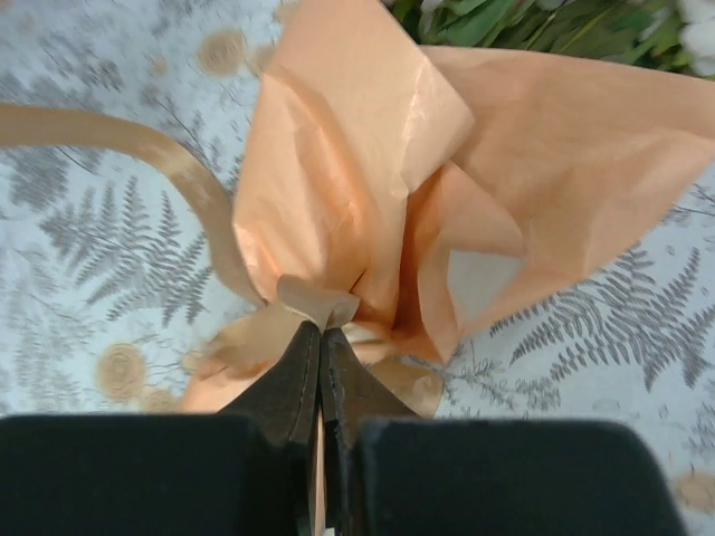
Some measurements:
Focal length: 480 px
Input: Can you tell how far the point at (410, 383) is from the camera in cm?
Output: 27.0 cm
Input: Judge whether the point at (667, 442) lies more than 60 cm away from the camera. Write 1 for yes and 0 for no.
Output: 0
Input: Tell me which of the point at (706, 284) and the point at (464, 185) sits nearer to the lens.
Output: The point at (464, 185)
Input: Tell me whether the point at (401, 77) is closer to the camera than the point at (232, 371). Write 1 for yes and 0 for no.
Output: 1
Input: how far between the point at (582, 306) and the point at (464, 185)
In cm, please.
Output: 11.8 cm
